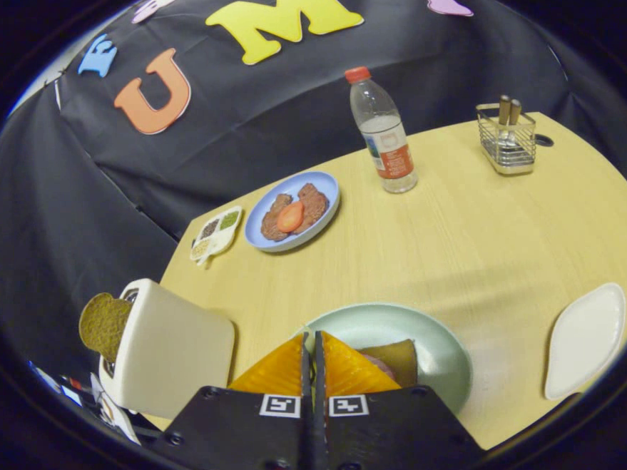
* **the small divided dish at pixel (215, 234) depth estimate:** 54 centimetres
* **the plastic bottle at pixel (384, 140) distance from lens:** 29 centimetres
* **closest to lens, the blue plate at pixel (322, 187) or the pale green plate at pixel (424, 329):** the pale green plate
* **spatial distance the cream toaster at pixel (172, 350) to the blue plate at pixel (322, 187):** 42 centimetres
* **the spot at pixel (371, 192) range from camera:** 41 centimetres
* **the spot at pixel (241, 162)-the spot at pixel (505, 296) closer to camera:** the spot at pixel (505, 296)
